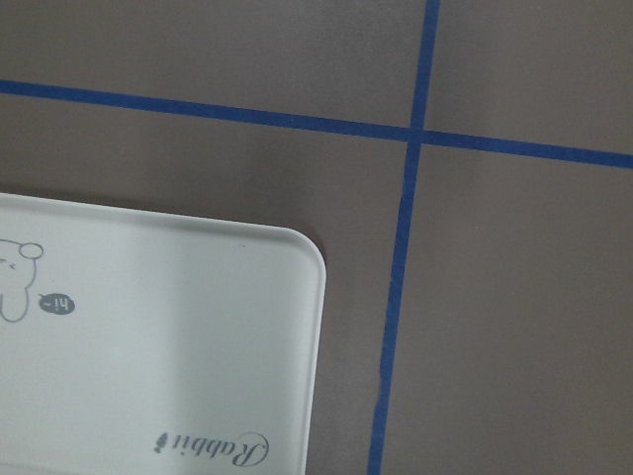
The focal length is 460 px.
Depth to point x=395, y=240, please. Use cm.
34.6
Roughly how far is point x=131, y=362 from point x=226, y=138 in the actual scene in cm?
18.8
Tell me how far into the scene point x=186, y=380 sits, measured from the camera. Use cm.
35.1
